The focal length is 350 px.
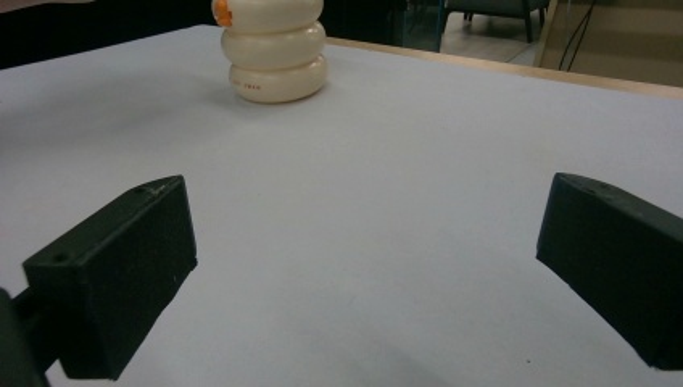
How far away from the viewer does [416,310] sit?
154mm

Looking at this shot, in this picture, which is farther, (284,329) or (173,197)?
(284,329)

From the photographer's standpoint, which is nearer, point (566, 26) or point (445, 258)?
point (445, 258)

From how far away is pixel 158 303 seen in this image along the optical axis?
0.245 feet

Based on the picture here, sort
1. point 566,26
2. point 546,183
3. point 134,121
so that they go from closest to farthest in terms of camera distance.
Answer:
1. point 546,183
2. point 134,121
3. point 566,26

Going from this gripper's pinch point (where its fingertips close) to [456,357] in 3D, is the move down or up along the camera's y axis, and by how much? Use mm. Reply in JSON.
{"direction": "down", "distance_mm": 55}

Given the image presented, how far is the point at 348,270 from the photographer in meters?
0.174

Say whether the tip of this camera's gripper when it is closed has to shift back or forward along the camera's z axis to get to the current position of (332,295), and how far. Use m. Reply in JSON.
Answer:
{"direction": "forward", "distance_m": 0.050}

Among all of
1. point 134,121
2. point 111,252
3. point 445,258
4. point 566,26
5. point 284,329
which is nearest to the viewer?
point 111,252

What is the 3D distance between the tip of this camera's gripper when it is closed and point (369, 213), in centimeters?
9.6

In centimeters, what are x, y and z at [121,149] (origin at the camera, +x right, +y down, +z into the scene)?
(-18.3, -3.8, 29.2)

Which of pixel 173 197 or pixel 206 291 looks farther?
pixel 206 291

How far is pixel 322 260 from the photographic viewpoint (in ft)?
0.592

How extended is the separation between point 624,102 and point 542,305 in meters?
0.260

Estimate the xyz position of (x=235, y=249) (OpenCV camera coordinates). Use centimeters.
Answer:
(-5.7, 3.0, 19.0)

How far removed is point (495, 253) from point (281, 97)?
9.63 inches

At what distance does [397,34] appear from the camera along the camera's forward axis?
159.3 centimetres

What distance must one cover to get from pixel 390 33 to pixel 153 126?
1496 mm

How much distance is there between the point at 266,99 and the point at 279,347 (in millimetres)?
253

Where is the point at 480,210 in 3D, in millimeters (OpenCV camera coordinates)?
(82, 9, 204)

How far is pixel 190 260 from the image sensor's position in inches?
3.46

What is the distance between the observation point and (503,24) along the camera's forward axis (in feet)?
11.070

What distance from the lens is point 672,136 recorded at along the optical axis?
255 mm

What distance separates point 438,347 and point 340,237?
0.249 feet

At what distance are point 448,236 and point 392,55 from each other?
34.3 cm

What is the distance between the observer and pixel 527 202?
207mm

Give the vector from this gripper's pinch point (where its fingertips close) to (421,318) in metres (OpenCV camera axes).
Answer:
(0.026, 0.045, 0.038)
